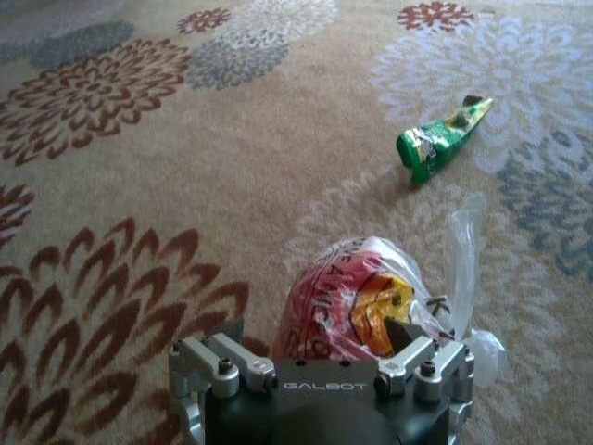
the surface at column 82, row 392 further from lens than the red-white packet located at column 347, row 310 yes
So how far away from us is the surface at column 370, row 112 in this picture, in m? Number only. 0.616
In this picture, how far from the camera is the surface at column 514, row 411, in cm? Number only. 28.4
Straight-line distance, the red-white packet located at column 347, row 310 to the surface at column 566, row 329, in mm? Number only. 265
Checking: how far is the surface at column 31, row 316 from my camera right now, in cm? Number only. 41.4
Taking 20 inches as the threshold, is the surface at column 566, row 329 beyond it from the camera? no
